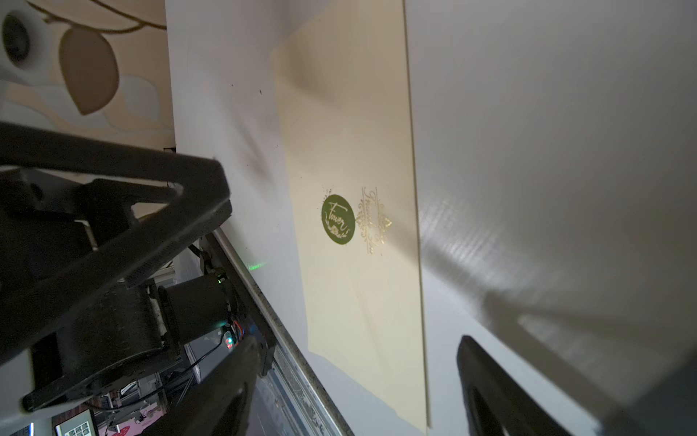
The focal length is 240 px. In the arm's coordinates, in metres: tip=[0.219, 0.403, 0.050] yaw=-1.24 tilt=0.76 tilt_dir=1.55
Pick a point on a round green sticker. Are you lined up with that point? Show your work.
Round green sticker: pixel (337, 212)
Going straight down, the gripper lands at: (413, 302)
Error right in the image: about -0.055 m
Error up in the image: about 0.036 m
Image right, in the arm's axes = (cos(yaw), sin(yaw)) = (cos(-1.24), sin(-1.24)) = (0.325, -0.946)
Image up, in the arm's axes = (-sin(yaw), cos(yaw)) = (0.946, 0.325)
Move = error right * image right + error up * image up = -0.055 * (0.325, -0.946) + 0.036 * (0.946, 0.325) = (0.016, 0.064) m
Goal = tip + move = (0.219, 0.403) + (0.016, 0.064) = (0.235, 0.467) m
Distance to move = sqrt(0.016^2 + 0.064^2) = 0.066 m
Lined up (within 0.02 m)? 0.066 >= 0.02, so no
